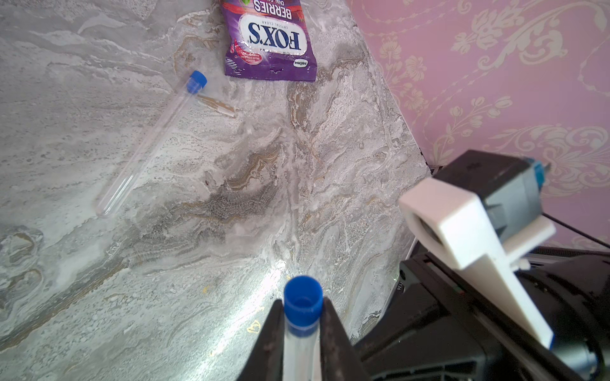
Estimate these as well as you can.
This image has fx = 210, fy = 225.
**Question:** If the robot clears objects from right to left in the image, which does it pick first, the blue cap near <303, 289> or the tube near <121, 187>?
**Answer:** the blue cap

**Question:** Moving straight at a fixed speed, which of the blue cap near <303, 289> or the tube near <121, 187> would take the camera fewer seconds to touch?
**Answer:** the blue cap

**Question:** Suppose the image is mirrored top-to-bottom; is the tube near <121, 187> then positioned lower in it than the blue cap near <303, 289>?
**Answer:** yes

**Question:** Compared with the tube near <121, 187>, does the blue cap near <303, 289> need the focus ring turned more toward minimum focus?
**Answer:** yes

**Question:** In this frame rotated by 180 degrees, is the tube near <121, 187> to the right or left of the blue cap near <303, 289>?
**Answer:** right

